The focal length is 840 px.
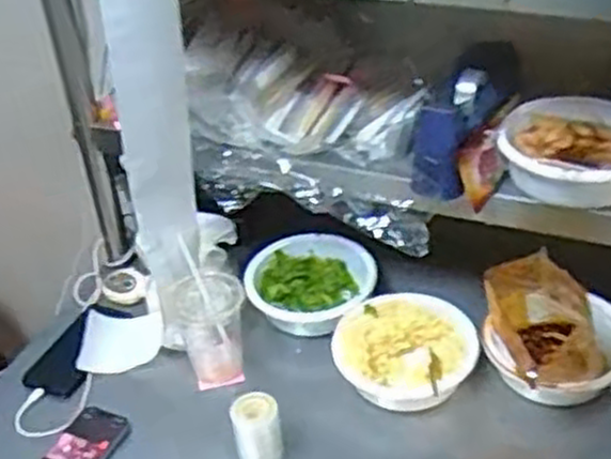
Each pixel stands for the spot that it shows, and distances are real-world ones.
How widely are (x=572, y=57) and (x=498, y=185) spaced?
0.310m

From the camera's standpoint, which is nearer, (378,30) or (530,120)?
(530,120)

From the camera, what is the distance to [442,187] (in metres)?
0.922

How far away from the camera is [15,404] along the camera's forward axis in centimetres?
104.8

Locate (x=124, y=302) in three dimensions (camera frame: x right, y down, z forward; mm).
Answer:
(-251, 102, 1163)

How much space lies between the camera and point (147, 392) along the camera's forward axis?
104.7cm

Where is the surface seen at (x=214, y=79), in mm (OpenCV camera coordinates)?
(-111, -180, 1035)

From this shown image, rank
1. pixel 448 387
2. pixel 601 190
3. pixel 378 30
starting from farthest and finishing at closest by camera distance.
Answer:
pixel 378 30 > pixel 448 387 > pixel 601 190

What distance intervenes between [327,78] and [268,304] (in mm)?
304

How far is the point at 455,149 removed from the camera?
917 millimetres

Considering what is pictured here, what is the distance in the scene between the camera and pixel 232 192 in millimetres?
1036

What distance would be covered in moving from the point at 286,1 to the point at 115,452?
609 millimetres

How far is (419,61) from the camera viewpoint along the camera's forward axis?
3.725 feet

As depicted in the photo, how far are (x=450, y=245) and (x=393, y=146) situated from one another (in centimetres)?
30.7

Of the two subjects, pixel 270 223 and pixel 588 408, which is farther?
pixel 270 223

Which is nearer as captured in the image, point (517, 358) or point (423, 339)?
point (517, 358)

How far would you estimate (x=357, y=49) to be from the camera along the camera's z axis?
45.58 inches

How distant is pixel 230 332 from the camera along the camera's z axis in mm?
1052

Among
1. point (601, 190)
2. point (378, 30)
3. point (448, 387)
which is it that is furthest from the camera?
point (378, 30)

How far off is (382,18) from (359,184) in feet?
0.886

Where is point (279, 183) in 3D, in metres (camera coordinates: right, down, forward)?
(-0.031, -0.054, 1.012)

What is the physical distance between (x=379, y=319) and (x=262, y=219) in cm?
27.7

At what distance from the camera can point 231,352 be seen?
1.046 metres
